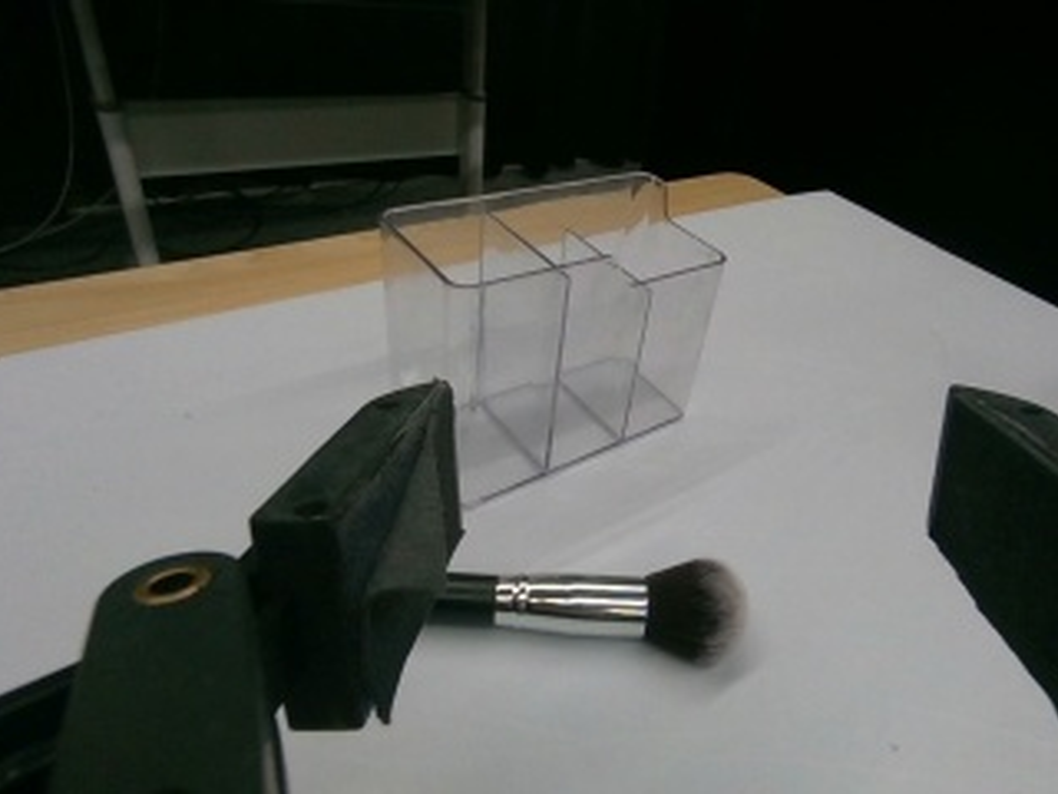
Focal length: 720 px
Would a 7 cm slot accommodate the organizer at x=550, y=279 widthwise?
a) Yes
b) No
b)
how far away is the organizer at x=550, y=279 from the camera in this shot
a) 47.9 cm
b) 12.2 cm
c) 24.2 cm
c)
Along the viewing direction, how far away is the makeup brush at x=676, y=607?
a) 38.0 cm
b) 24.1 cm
b)
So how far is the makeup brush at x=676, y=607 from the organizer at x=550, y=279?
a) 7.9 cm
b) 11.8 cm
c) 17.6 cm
b)
